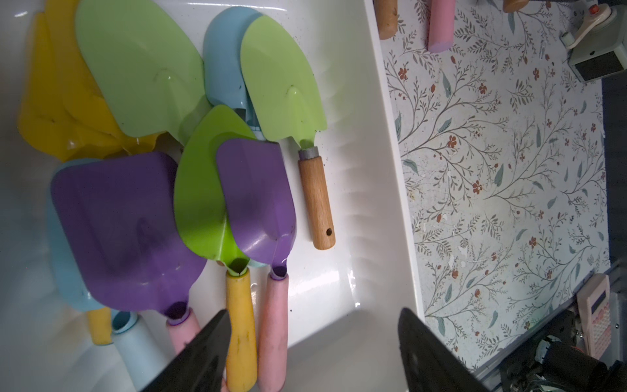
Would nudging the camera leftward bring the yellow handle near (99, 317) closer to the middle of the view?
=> yes
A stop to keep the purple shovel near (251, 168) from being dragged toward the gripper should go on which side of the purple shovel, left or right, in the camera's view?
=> right
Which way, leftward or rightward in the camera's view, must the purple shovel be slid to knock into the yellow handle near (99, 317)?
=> leftward
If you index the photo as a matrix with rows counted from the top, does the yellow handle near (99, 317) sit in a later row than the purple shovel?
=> yes
